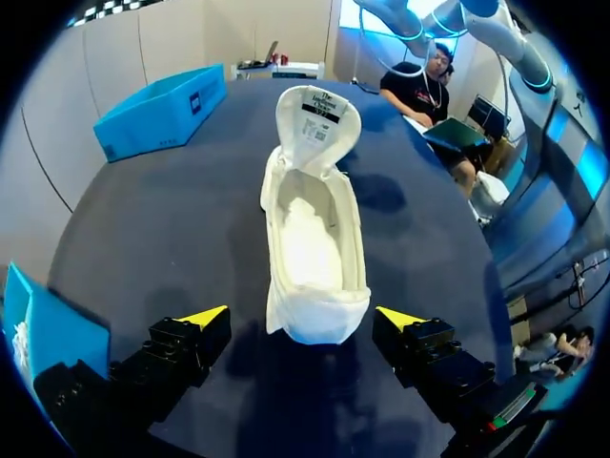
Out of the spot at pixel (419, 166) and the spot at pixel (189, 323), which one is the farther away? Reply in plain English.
Farther: the spot at pixel (419, 166)

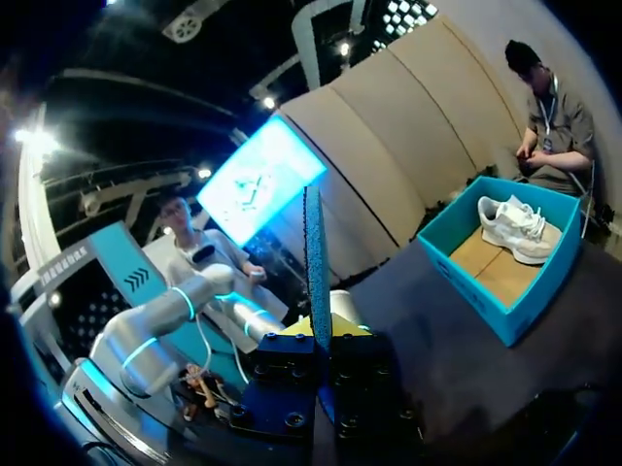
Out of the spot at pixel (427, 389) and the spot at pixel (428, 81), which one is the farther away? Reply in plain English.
Farther: the spot at pixel (428, 81)

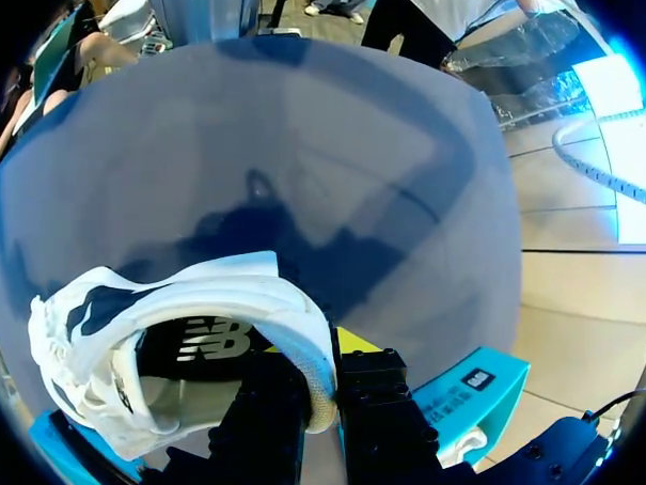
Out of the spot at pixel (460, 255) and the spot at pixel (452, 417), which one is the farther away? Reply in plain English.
Farther: the spot at pixel (460, 255)

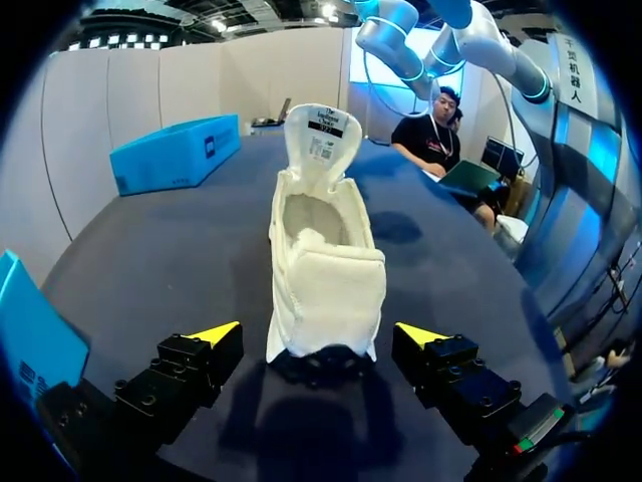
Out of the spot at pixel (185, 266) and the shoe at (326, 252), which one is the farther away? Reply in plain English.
Farther: the spot at pixel (185, 266)

